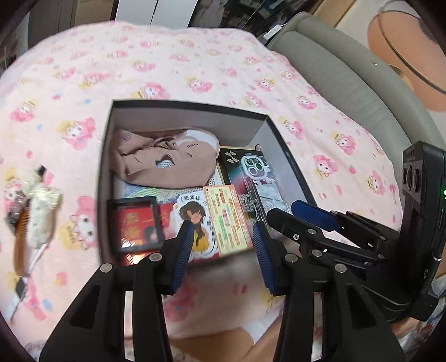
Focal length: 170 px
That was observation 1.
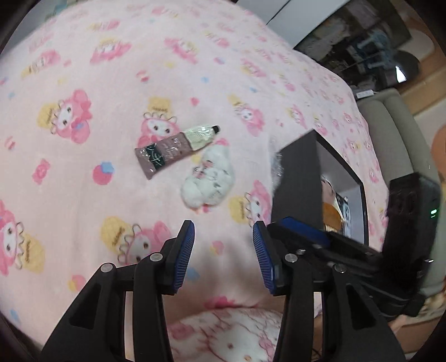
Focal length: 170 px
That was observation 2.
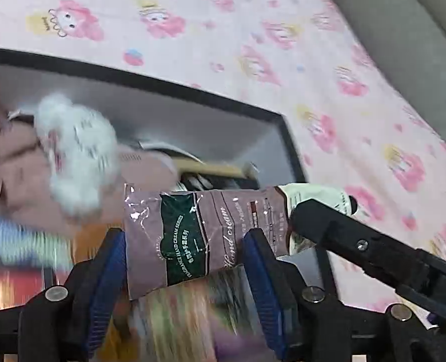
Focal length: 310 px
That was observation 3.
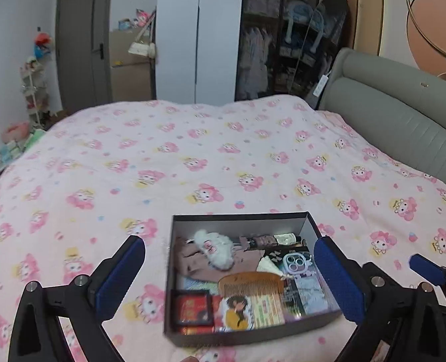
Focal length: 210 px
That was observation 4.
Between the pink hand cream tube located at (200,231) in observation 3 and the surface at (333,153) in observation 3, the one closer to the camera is the pink hand cream tube located at (200,231) in observation 3.
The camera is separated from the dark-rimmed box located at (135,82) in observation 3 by 9.6 in.
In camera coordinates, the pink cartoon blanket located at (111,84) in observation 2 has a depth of 8.0 in.
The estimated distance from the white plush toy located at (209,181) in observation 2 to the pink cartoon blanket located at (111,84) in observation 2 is 9.0 in.
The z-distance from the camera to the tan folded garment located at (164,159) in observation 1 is 10.0 in.
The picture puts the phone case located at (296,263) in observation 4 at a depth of 14.7 in.
